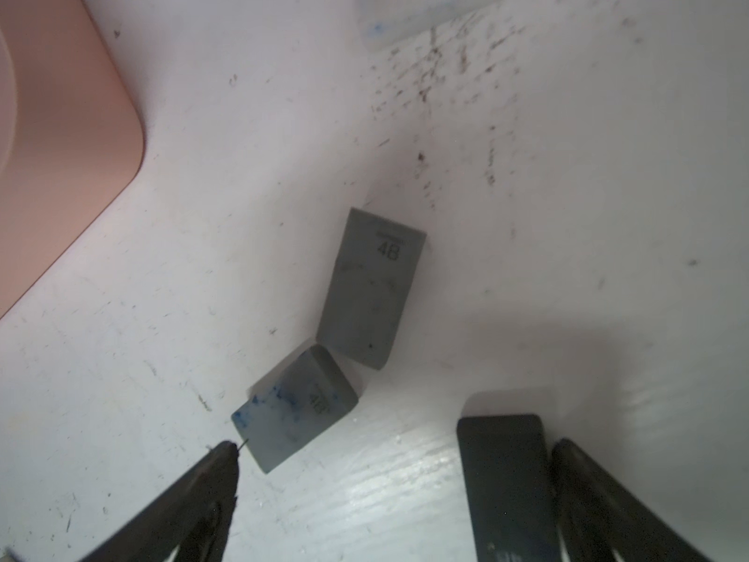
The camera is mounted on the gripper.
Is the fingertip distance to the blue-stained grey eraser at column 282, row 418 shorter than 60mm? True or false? true
